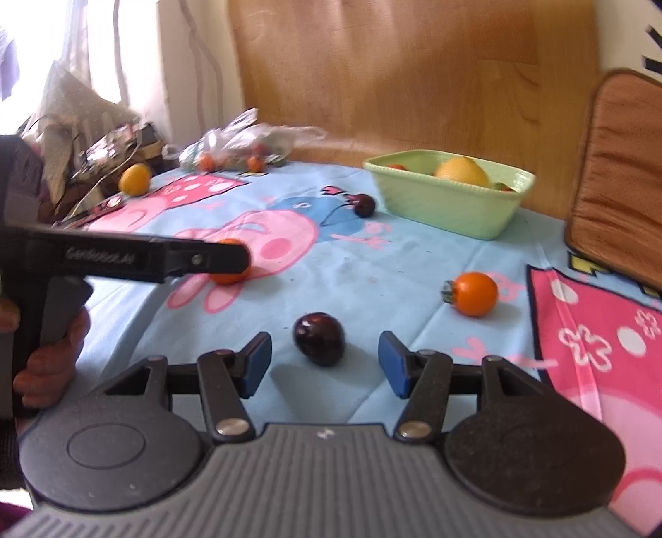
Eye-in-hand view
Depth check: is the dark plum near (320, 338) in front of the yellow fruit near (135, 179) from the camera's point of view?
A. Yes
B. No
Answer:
A.
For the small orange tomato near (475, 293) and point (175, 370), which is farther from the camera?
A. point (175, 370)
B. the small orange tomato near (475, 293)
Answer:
B.
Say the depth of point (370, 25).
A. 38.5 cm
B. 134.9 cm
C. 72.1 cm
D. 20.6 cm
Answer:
A.
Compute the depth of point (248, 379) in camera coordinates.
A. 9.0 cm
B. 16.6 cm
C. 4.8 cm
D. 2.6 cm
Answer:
A.
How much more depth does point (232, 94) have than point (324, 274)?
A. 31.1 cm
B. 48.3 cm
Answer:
B.
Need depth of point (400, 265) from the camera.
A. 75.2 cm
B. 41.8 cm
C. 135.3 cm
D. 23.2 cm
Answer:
D.
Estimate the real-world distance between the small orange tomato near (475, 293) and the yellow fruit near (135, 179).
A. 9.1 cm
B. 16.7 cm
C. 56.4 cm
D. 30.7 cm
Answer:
C.
